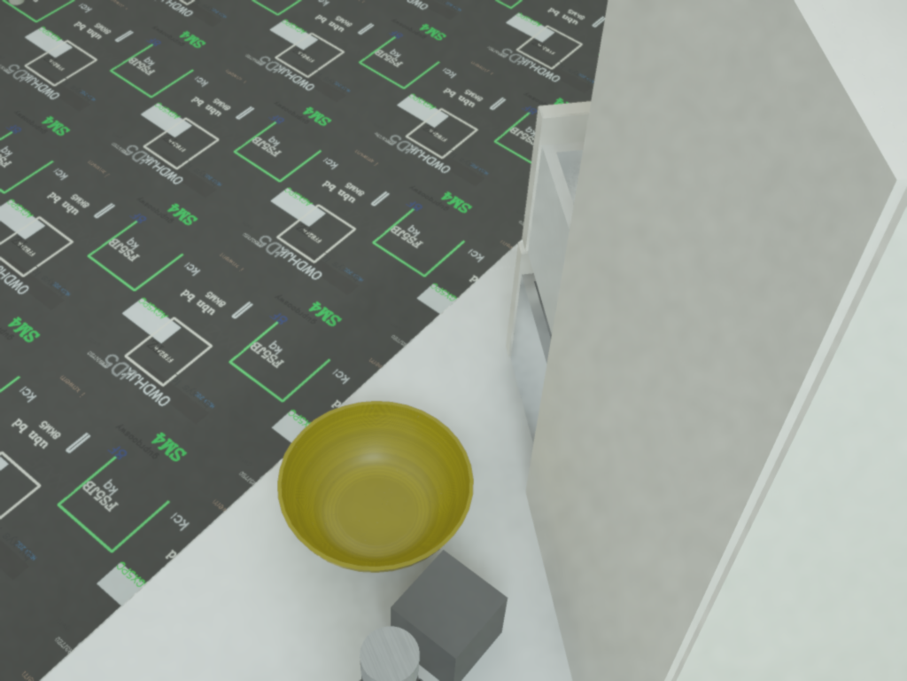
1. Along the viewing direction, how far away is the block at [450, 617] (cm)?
Roughly 79.3 centimeters.
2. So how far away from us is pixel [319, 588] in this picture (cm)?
Roughly 86.4 centimeters.
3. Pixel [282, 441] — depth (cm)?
Roughly 165.9 centimeters.
